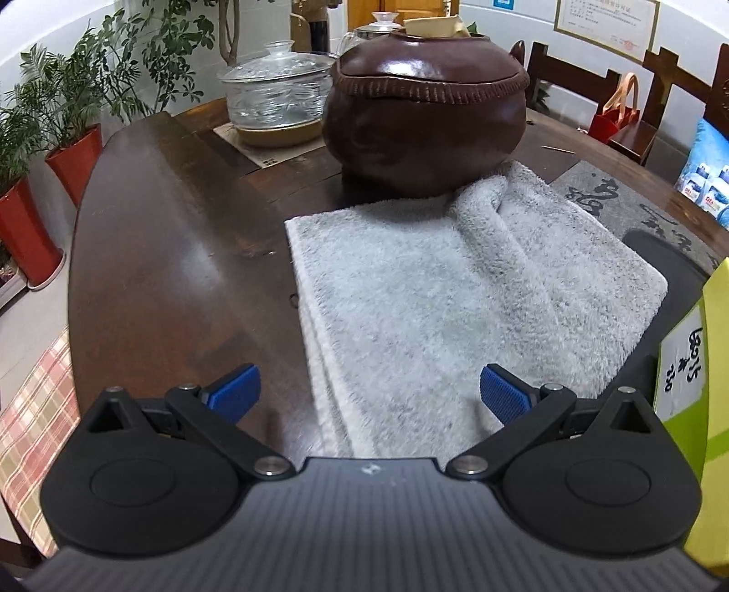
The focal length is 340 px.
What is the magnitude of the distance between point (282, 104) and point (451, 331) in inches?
12.99

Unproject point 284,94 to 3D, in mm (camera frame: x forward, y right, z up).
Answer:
(345, -103, 225)

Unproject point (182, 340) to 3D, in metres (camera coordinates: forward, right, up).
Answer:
(0.200, -0.126, -0.037)

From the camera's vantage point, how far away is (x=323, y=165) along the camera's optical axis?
1.165 ft

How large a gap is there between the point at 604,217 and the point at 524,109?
0.500 feet

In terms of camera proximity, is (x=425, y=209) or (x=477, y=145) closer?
(x=477, y=145)

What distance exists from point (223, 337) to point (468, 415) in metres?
0.15

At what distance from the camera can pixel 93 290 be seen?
22.9 cm

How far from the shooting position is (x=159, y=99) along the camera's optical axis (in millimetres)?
1223

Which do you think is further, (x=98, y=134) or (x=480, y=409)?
(x=98, y=134)

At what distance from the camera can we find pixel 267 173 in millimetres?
347

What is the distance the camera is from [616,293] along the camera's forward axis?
0.22 metres

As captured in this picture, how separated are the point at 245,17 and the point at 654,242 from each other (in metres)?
1.92

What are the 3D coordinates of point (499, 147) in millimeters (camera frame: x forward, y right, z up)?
(256, 108, 117)

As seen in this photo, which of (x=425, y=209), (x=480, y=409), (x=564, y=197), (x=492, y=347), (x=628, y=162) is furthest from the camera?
(x=628, y=162)

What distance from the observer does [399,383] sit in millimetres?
173

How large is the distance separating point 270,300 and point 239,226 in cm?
9.7

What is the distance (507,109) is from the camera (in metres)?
0.23

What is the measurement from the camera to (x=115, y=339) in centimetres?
19.8

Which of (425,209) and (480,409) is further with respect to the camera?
(425,209)

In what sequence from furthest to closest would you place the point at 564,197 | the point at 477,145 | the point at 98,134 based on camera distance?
1. the point at 98,134
2. the point at 564,197
3. the point at 477,145

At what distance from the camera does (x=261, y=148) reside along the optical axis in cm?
39.6

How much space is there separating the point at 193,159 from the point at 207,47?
53.54 inches
